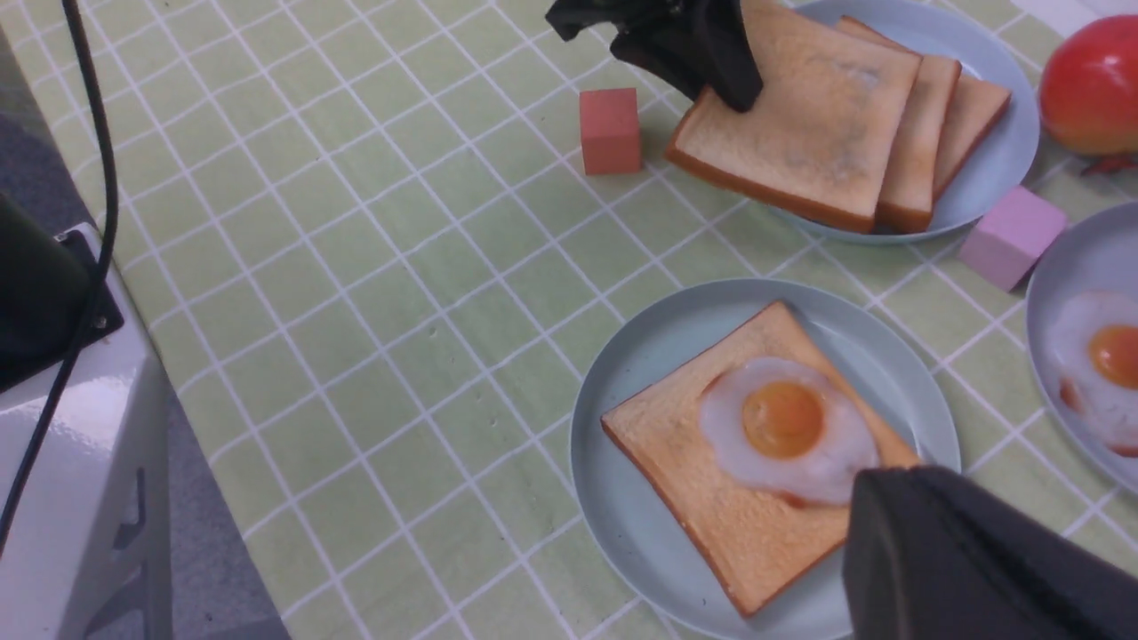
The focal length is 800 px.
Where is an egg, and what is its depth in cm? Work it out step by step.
Location: (787, 427)
Edges: (746, 485), (828, 379)
Size in pixels = √((828 − 746)² + (485 − 379)²) = 134 px
Real size ≈ 6.7 cm
Distance = focal length × real size / size in pixels = 800 × 6.7 / 134 = 40.0 cm
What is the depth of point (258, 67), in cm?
56.3
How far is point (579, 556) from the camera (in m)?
0.395
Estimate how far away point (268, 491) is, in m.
0.422
